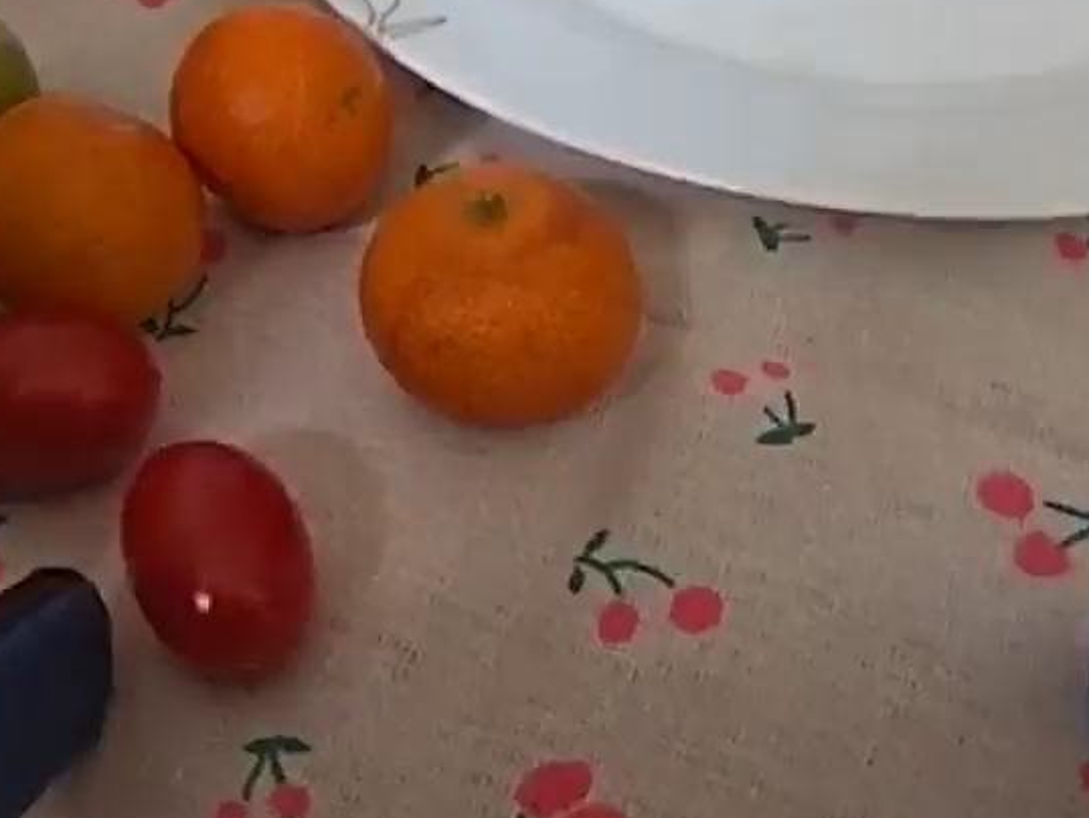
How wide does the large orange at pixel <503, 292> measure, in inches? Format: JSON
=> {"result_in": 1.2}
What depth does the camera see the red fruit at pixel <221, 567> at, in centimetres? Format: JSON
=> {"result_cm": 14.5}
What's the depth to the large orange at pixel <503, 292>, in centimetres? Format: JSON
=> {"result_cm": 15.9}
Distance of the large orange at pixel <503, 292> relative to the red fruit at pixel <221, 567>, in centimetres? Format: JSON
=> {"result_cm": 4.1}
